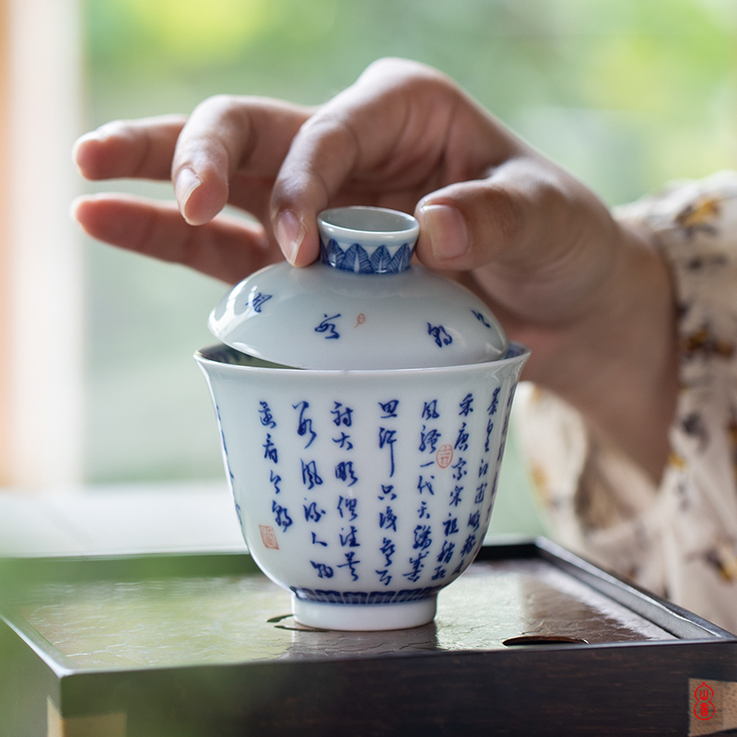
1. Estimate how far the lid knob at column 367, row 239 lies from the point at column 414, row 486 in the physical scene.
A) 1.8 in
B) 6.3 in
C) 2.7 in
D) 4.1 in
C
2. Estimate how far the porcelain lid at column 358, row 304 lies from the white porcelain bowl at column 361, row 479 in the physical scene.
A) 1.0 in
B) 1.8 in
B
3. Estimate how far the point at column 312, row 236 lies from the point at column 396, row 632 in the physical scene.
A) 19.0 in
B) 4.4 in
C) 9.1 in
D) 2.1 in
B
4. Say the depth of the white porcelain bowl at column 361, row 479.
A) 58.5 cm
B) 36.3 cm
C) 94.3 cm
B
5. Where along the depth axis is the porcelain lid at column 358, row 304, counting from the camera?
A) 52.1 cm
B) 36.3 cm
B
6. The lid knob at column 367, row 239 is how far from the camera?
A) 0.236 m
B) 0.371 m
B
